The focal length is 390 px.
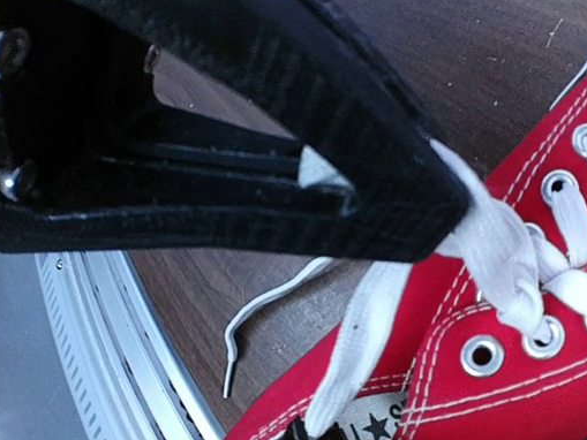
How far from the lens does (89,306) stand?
27.1 centimetres

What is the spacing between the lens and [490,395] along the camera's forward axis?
0.074 metres

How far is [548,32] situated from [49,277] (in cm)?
42.0

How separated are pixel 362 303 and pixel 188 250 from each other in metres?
0.159

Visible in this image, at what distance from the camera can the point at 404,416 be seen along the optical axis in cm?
8.2

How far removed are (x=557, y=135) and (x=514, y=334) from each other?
5.2 centimetres

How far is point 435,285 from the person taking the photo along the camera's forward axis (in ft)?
0.309

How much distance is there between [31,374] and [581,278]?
446mm

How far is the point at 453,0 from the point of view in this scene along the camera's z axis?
15.7 cm

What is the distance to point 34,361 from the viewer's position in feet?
1.056

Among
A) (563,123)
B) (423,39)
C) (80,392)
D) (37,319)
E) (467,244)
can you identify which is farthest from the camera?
(37,319)

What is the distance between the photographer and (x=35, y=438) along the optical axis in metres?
0.302

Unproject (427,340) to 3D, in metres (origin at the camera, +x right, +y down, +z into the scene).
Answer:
(0.033, 0.030, 0.090)

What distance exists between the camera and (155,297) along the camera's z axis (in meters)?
0.227

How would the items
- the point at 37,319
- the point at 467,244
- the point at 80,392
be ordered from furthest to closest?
the point at 37,319 > the point at 80,392 > the point at 467,244

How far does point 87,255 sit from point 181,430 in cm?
16.9

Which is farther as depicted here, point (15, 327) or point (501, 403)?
point (15, 327)

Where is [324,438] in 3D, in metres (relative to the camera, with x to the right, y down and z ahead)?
(0.007, 0.049, 0.078)

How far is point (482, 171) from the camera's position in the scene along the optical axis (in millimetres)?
136

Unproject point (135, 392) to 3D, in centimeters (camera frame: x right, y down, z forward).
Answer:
(-10.2, 11.0, 22.1)

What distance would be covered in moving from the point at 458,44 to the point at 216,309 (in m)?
0.174

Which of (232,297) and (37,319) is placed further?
(37,319)

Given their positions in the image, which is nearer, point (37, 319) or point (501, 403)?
point (501, 403)
